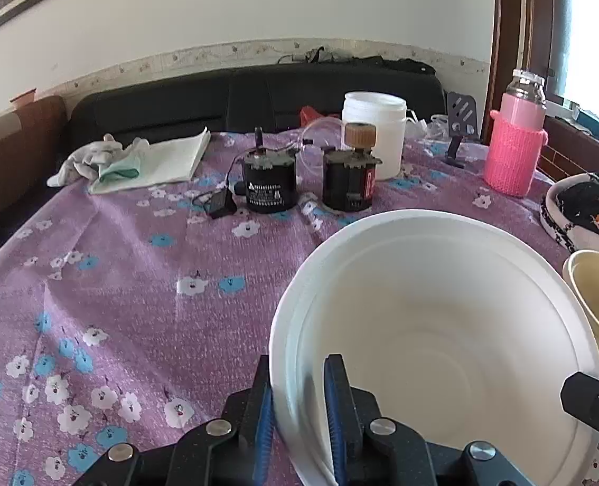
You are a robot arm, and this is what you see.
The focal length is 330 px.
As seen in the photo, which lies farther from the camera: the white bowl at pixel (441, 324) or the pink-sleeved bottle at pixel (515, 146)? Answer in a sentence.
Of the white bowl at pixel (441, 324) and the pink-sleeved bottle at pixel (515, 146), the one farther from the camera is the pink-sleeved bottle.

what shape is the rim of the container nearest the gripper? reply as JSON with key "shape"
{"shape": "round"}

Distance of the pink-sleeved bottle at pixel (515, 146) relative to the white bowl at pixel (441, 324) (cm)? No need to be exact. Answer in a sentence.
The real-world distance between the white bowl at pixel (441, 324) and the pink-sleeved bottle at pixel (515, 146) is approximately 35 centimeters.

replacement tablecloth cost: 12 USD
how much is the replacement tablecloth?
12 USD

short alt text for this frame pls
Gripper at tabletop container

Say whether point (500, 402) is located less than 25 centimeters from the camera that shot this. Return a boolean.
True

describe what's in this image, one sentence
A black gripper is at the rim of a big white bowl on a purple flowered cloth, with two dark jars, a white tub, a pink-sleeved bottle and folded cloths further back.

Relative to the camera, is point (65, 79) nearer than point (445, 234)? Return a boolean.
False

